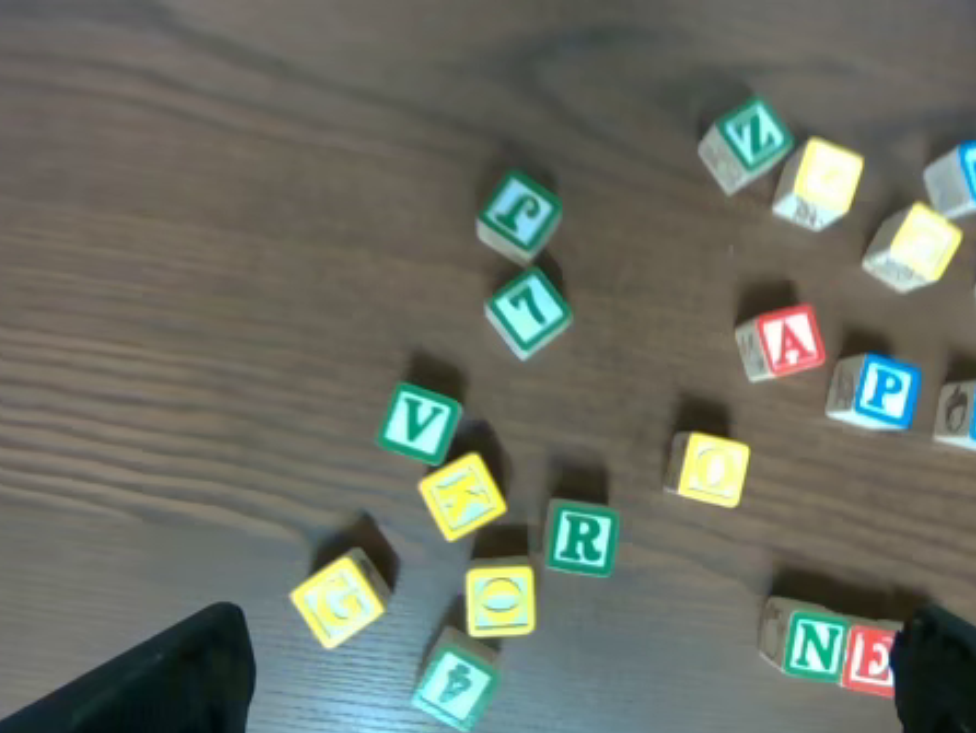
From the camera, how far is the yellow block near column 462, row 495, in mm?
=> around 317 mm
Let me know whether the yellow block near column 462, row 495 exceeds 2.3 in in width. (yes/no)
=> no
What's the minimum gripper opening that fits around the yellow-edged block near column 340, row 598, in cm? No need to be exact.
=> around 4 cm
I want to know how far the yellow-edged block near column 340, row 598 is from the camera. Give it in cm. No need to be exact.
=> around 31 cm
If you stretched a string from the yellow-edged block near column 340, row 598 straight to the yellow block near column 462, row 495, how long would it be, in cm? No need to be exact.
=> around 7 cm
